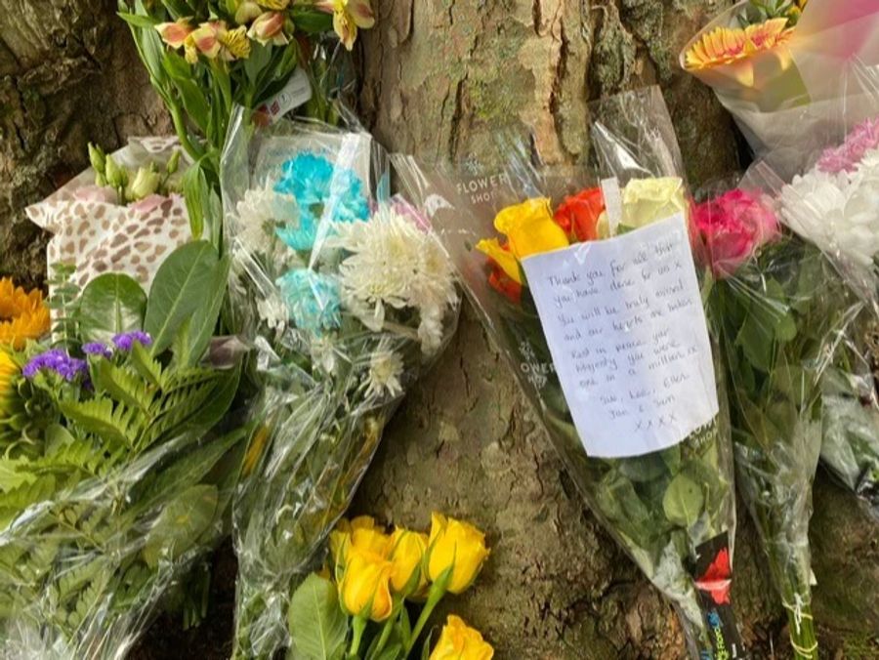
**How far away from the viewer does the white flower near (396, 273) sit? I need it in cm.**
111.3 centimetres

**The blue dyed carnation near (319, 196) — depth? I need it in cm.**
117.0 centimetres

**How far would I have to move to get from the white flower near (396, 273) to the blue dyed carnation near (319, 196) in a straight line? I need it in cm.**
11.0 centimetres

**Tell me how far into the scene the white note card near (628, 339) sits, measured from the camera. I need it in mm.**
1087 millimetres

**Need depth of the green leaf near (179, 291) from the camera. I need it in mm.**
1170 millimetres

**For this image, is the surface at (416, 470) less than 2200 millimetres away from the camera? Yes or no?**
yes

